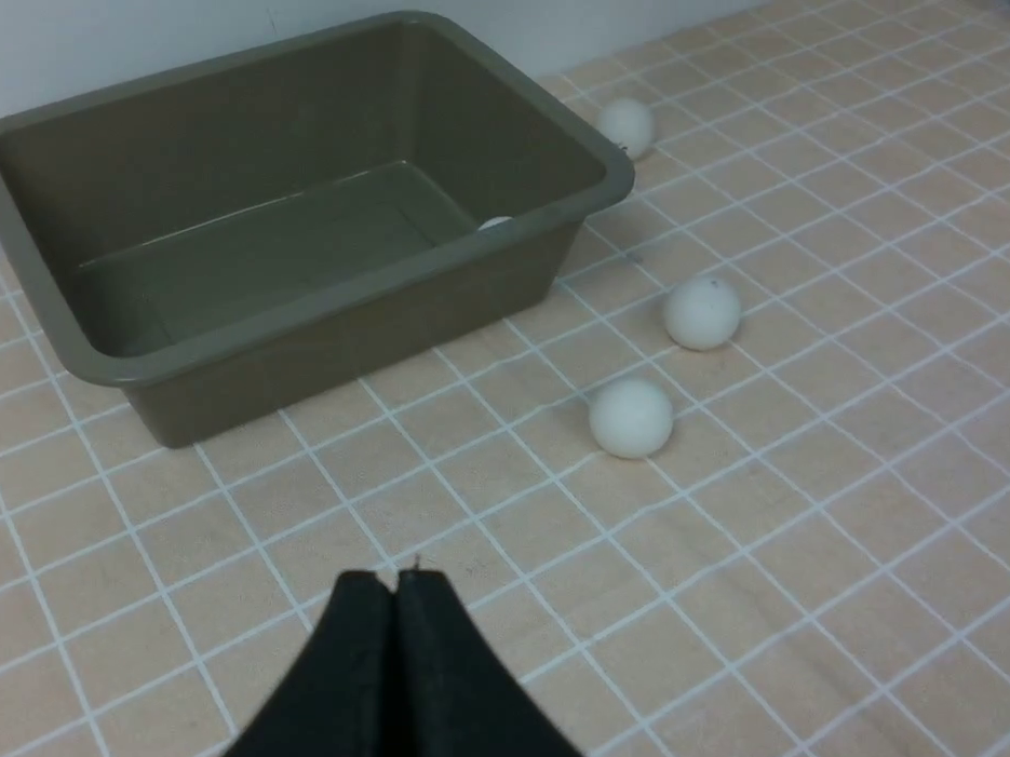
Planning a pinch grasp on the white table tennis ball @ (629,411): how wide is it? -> 1.6 in
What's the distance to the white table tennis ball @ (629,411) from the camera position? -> 18.8 in
